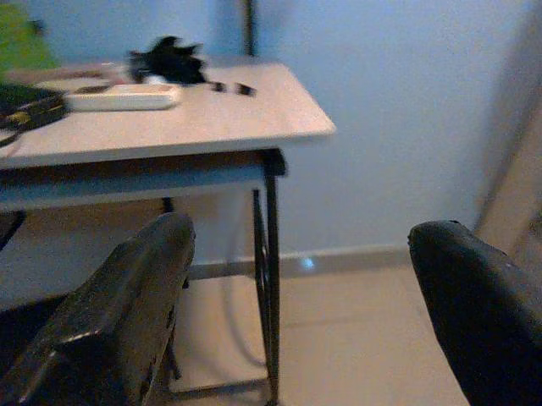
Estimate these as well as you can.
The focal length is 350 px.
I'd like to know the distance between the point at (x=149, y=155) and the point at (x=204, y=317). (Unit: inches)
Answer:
Estimated: 27 inches.
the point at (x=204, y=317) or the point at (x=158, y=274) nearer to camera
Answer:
That would be the point at (x=158, y=274).
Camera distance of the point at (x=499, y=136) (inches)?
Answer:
Roughly 38 inches from the viewpoint.
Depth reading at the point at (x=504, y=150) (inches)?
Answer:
Roughly 38 inches from the viewpoint.
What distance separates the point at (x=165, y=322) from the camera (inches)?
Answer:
Maybe 3 inches.
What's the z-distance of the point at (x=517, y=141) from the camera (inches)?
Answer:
About 35 inches from the camera.
